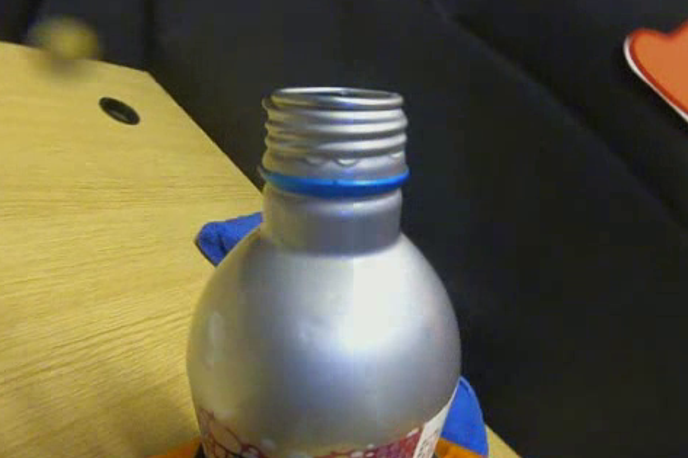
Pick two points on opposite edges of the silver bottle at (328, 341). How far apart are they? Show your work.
Actual size ≈ 5.4 cm
Edge pixels: (189, 341), (458, 341)
Size in the image = 458 − 189 = 269 px
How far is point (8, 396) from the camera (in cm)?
15.9
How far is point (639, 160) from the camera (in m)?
0.27
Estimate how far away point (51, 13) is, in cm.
50.8
